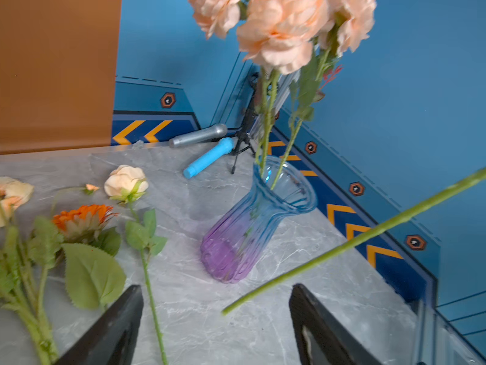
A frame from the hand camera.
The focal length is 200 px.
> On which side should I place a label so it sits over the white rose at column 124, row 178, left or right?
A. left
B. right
A.
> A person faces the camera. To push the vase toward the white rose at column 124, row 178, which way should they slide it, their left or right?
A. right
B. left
A.
